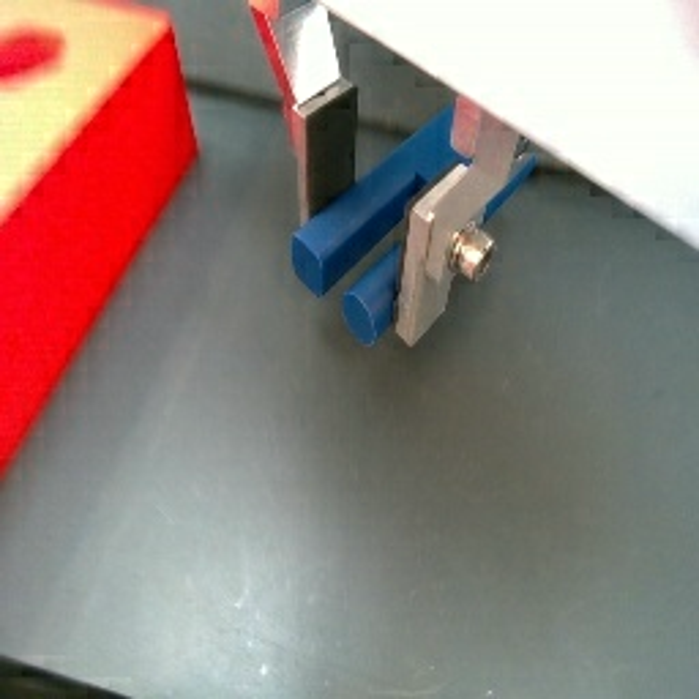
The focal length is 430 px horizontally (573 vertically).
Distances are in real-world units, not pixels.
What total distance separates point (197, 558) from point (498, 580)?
92mm

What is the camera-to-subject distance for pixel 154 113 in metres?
0.182

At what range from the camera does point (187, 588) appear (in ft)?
0.415

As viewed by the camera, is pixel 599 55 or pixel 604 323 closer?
pixel 599 55

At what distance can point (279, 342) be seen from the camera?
16.8cm

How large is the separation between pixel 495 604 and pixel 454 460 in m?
0.036

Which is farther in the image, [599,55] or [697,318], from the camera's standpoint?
[697,318]

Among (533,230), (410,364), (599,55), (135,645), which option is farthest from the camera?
(533,230)

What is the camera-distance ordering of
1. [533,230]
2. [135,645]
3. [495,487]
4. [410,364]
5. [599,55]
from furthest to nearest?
[533,230], [410,364], [495,487], [135,645], [599,55]

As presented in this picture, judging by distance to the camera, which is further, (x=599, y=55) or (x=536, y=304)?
(x=536, y=304)

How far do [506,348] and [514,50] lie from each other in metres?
0.113

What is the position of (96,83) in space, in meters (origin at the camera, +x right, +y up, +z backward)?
(-0.090, 0.075, -0.156)

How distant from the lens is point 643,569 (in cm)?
13.3

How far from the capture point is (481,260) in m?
0.115

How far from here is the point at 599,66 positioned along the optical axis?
0.062 metres

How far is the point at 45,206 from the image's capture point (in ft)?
0.451

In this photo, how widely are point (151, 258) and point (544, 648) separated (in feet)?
0.597

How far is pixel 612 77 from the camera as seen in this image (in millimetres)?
61

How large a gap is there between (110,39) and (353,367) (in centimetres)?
13.9

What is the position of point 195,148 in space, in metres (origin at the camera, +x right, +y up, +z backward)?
(-0.074, 0.078, -0.216)

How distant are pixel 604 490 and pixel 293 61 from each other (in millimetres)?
146

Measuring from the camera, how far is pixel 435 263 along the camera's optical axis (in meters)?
0.118

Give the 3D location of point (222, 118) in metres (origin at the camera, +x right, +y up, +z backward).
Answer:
(-0.066, 0.097, -0.235)
